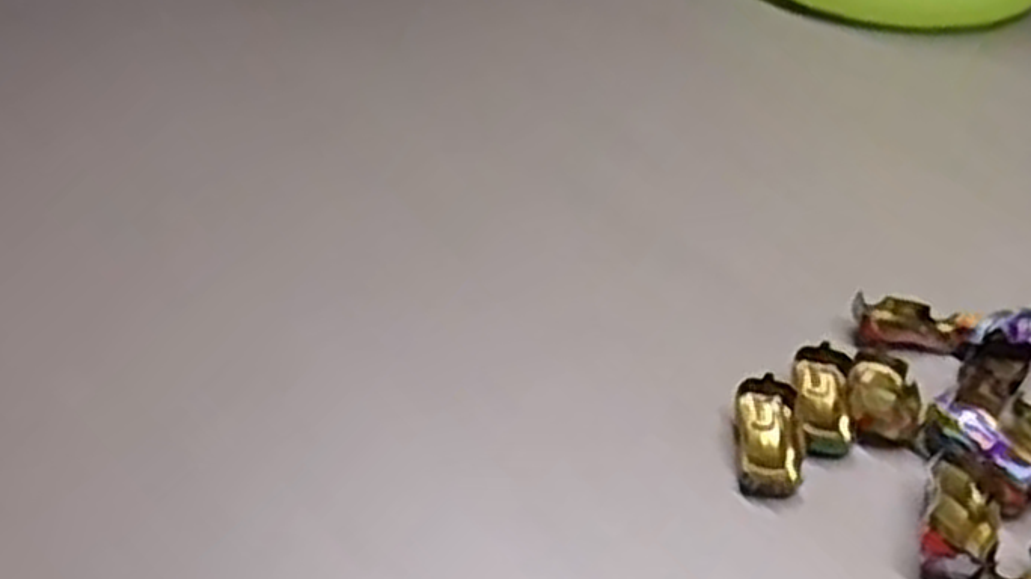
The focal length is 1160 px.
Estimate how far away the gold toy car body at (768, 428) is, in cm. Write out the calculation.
Opposite edges: (765, 373), (774, 499)
Real size: about 5.8 cm
Size in the image = sqrt((774 - 765)^2 + (499 - 373)^2) = 126 px
Distance = focal length * real size / size in the image = 1160 * 5.8 / 126 = 53.4 cm
